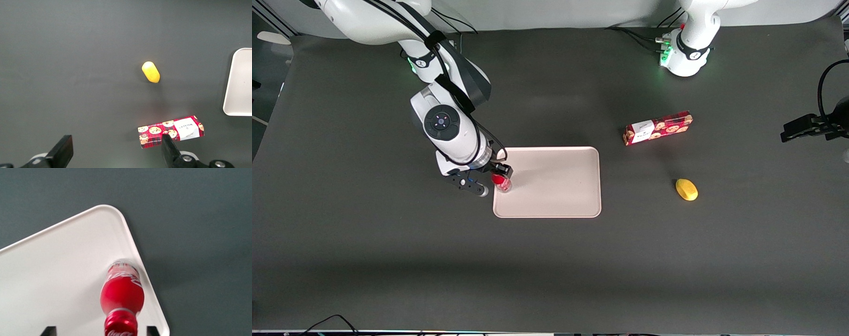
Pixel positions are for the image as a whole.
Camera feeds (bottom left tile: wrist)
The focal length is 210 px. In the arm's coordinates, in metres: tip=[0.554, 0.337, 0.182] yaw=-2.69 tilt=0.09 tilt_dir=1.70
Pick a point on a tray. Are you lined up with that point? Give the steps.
Tray: pixel (34, 296)
Where the gripper would land: (103, 304)
Offset right in the image ≈ -0.127 m
Offset up in the image ≈ -0.040 m (measured parallel to the ground, though from here the point appears above the landing spot)
Image right, in the arm's axes = (cos(yaw), sin(yaw)) = (cos(-2.69), sin(-2.69)) = (-0.900, -0.436)
Image up, in the arm's axes = (-sin(yaw), cos(yaw)) = (0.436, -0.900)
Move = offset right × image right + offset up × image up = -0.127 × (-0.900, -0.436) + (-0.040) × (0.436, -0.900) = (0.097, 0.091) m
Target = tip + move = (0.554, 0.337) + (0.097, 0.091) = (0.651, 0.428) m
Length of the move = √(0.097² + 0.091²) = 0.133 m
Lined up (within 0.02 m)? 0.133 ≥ 0.02, so no
